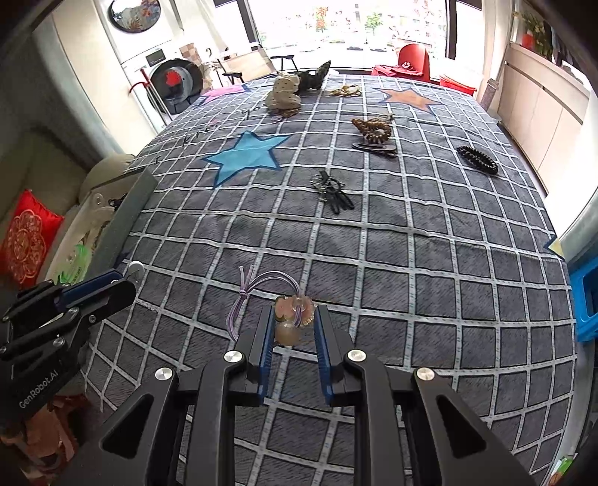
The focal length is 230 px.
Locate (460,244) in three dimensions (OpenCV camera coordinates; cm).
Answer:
(15.2, -1.0, 16.7)

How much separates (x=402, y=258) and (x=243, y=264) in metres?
0.134

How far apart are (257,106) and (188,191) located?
250 millimetres

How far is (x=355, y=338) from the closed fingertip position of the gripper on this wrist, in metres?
0.052

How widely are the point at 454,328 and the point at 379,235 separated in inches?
3.97

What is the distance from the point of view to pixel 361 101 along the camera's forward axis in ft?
1.086

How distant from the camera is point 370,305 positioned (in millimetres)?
159

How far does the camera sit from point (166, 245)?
22.9 centimetres

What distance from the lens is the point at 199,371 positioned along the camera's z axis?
7.4 centimetres

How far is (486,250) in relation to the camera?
15.8 centimetres

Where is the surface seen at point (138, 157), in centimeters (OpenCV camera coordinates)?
(-34.3, -21.8, 39.4)

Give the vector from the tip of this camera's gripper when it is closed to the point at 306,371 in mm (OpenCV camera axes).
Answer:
(9, 43, 15)

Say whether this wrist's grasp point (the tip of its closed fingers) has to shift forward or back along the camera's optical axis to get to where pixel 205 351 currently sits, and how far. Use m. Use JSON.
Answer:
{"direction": "forward", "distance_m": 0.033}

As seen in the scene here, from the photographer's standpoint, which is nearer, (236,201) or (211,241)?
(211,241)

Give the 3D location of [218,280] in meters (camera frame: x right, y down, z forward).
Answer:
(-0.064, 0.021, 0.193)

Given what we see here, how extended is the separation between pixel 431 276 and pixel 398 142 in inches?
7.49

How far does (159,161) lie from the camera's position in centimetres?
34.6

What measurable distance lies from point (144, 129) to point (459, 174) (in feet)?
4.652

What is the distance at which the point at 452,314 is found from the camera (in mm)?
141

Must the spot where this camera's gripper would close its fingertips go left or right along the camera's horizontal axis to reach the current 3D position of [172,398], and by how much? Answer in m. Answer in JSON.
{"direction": "left", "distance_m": 0.040}

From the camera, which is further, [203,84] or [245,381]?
[203,84]

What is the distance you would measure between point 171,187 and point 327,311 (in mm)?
283

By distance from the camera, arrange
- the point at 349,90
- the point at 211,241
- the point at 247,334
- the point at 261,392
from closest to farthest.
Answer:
the point at 261,392
the point at 247,334
the point at 211,241
the point at 349,90

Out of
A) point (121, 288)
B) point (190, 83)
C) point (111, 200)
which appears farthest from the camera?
point (190, 83)

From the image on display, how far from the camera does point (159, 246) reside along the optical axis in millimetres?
231

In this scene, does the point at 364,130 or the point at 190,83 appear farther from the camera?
the point at 190,83

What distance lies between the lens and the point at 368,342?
5.75 inches
